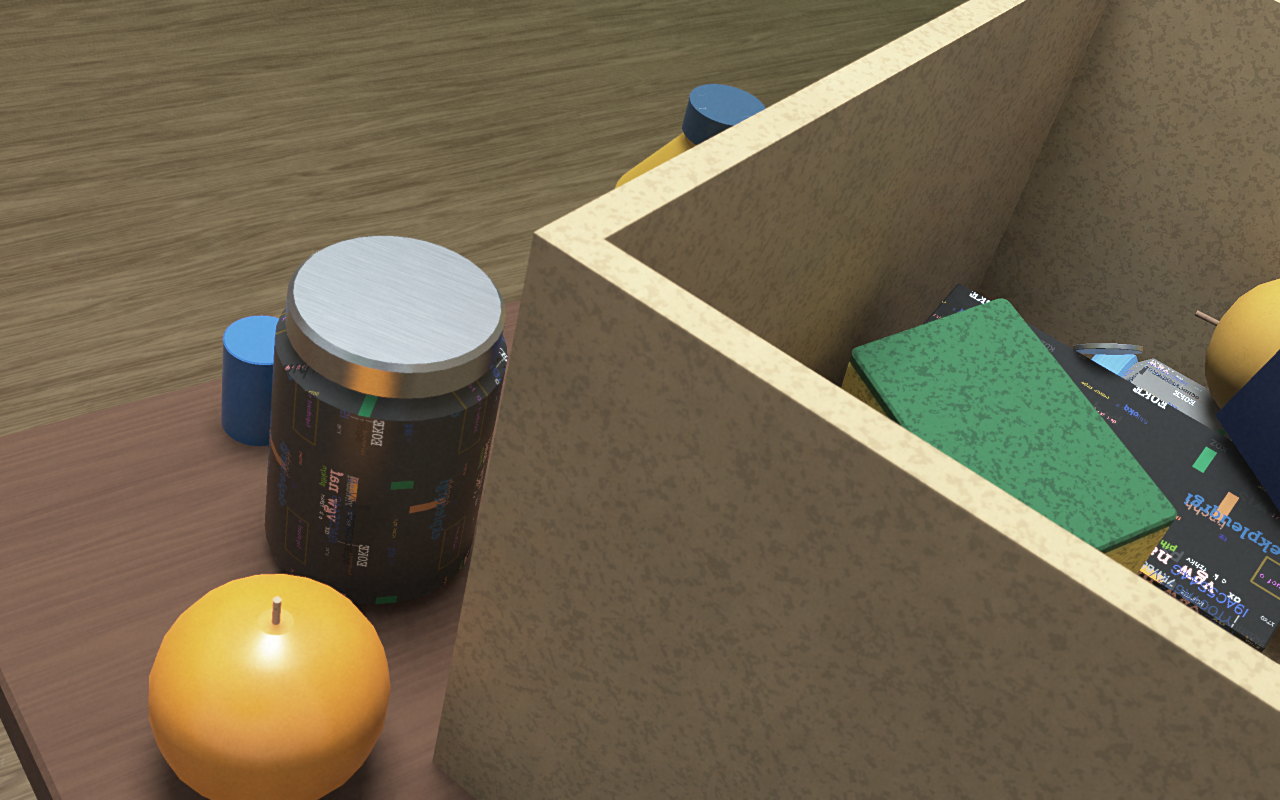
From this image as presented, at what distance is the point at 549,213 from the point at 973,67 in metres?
1.608

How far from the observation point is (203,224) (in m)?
1.906

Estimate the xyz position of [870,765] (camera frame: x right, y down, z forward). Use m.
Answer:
(0.057, 0.090, 0.355)

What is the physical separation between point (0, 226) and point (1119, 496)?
1682 mm

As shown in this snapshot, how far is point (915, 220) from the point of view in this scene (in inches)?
21.92

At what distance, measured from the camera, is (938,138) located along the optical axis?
1.718ft

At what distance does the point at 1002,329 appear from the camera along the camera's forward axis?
499 millimetres

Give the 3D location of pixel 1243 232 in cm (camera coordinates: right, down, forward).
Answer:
(25.9, -7.2, 61.8)

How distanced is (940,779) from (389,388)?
214mm

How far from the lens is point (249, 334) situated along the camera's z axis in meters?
0.563

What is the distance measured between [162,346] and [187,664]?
1367 mm

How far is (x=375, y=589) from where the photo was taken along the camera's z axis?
1.704ft

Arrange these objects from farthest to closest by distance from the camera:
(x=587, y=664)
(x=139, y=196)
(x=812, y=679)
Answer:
(x=139, y=196) > (x=587, y=664) > (x=812, y=679)

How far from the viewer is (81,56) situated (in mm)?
2148

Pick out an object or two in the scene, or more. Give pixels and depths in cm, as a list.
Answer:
- jar [382, 416]: 46.5 cm

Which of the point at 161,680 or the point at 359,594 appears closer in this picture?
the point at 161,680

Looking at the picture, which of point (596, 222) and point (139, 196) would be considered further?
point (139, 196)

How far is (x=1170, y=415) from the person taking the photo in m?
0.525
